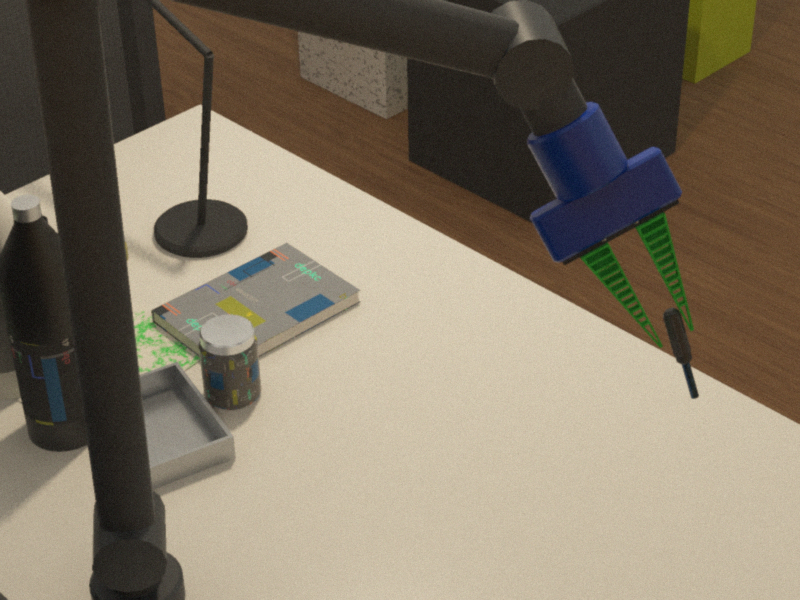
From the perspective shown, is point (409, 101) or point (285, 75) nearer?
point (409, 101)

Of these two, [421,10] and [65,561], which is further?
[65,561]

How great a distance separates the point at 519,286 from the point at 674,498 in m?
0.427

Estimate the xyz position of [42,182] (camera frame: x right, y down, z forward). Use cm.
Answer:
(-51.4, -16.9, 232.3)

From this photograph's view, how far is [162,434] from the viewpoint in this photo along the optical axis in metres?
1.866

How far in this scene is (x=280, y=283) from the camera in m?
2.076

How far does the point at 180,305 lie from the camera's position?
2.041 m

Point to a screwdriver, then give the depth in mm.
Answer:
(680, 346), 1553 mm

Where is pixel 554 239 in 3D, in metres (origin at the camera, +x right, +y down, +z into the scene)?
(0.145, -0.057, 1.513)

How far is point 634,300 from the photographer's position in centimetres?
154.0

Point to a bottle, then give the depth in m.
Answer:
(40, 330), 1.746 m

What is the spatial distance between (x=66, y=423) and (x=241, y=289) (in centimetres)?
33.4

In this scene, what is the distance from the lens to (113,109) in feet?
8.712

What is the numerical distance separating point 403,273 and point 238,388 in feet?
1.113

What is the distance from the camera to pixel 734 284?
3.129 metres

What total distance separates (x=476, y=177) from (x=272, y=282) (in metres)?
1.354

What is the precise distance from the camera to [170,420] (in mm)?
1886

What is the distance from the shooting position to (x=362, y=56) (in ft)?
11.884

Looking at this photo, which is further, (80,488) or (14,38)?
(14,38)
